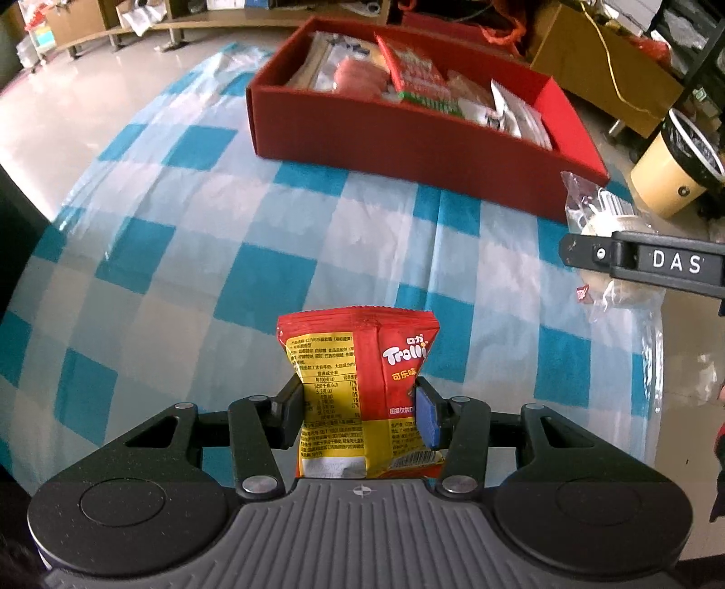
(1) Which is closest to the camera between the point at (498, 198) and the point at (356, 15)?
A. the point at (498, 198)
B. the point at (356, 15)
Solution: A
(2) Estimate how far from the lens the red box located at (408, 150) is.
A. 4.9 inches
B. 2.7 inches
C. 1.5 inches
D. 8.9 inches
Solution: D
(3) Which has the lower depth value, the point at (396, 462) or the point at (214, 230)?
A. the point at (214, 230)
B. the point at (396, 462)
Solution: B
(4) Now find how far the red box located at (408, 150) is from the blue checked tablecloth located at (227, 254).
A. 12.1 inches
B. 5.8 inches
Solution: B
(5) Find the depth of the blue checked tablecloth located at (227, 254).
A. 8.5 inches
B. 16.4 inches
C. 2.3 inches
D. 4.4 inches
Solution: A
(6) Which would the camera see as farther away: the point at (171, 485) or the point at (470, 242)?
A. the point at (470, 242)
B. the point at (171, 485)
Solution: A
